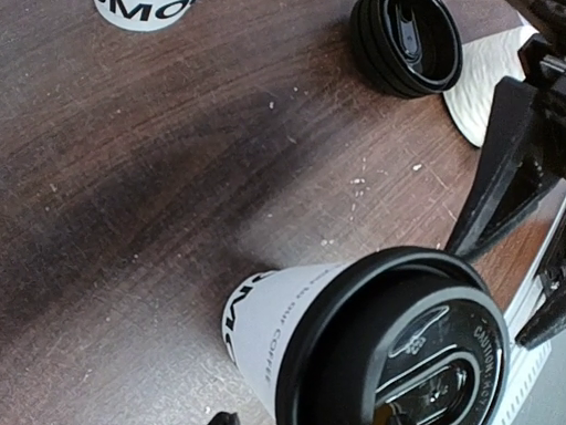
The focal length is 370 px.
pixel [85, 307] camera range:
16.4 cm
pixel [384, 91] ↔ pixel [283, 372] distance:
21.9 cm
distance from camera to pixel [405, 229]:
26.0 cm
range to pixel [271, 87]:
22.2 cm
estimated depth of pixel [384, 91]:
25.2 cm
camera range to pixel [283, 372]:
9.1 cm
